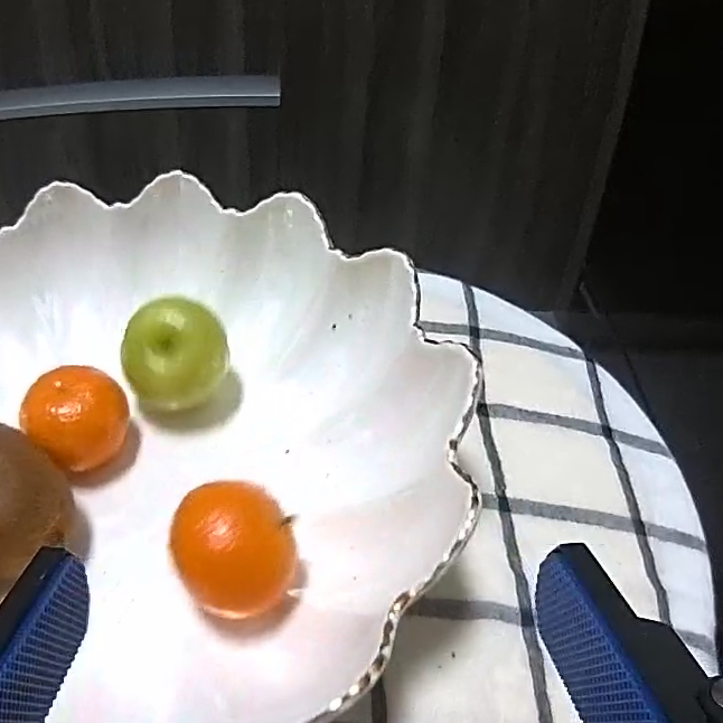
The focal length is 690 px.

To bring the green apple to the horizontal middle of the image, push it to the right.
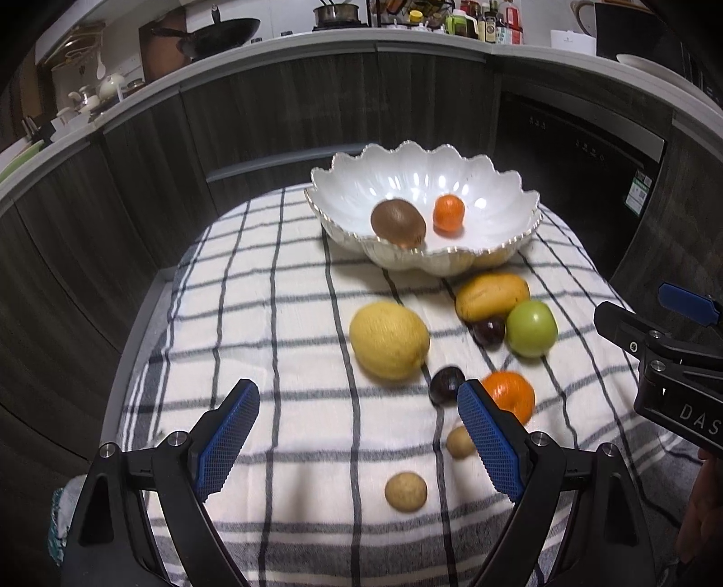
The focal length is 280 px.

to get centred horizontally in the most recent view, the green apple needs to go left.
